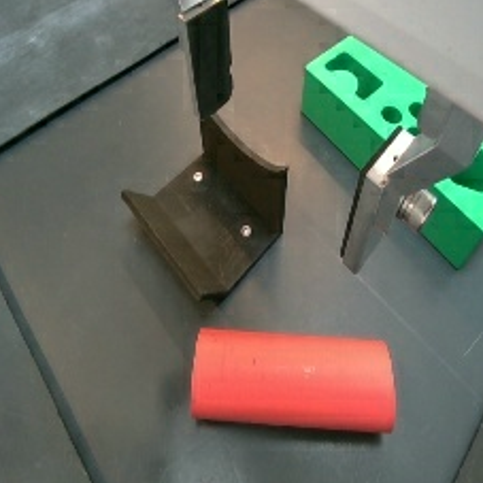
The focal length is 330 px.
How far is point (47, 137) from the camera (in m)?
0.402
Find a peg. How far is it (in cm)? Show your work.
Location: (294, 379)
Edge pixels: (191, 373), (395, 387)
Size in the image = sqrt((395 - 191)^2 + (387 - 373)^2) = 204 px
True size: about 15.1 cm
Depth = focal length * true size / size in the image = 330 * 15.1 / 204 = 24.4 cm
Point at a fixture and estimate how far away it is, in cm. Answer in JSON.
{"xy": [211, 211], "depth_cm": 34.7}
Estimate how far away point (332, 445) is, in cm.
25.8
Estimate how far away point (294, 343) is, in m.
0.259
